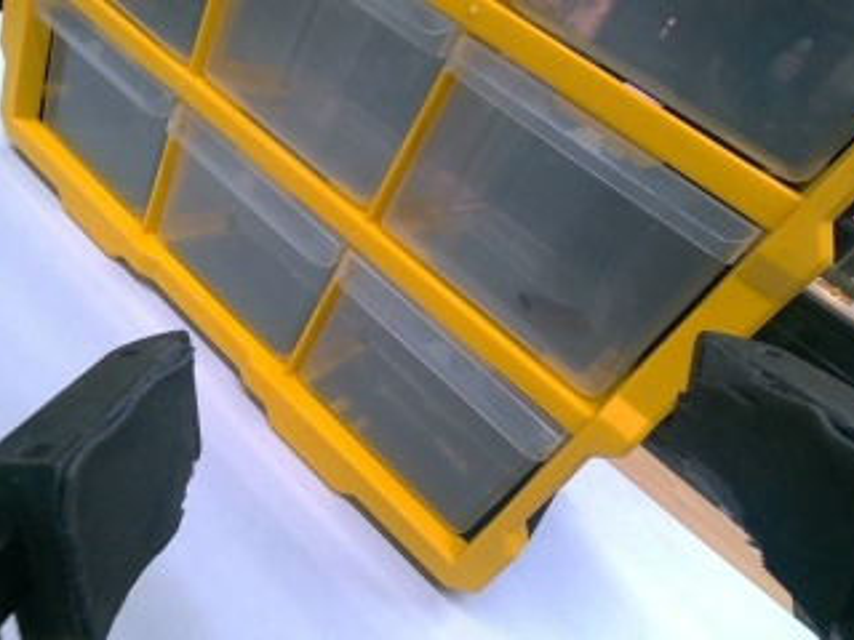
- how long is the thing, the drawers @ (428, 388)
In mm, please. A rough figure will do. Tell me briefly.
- In real life, the drawers @ (428, 388) is about 111 mm long.
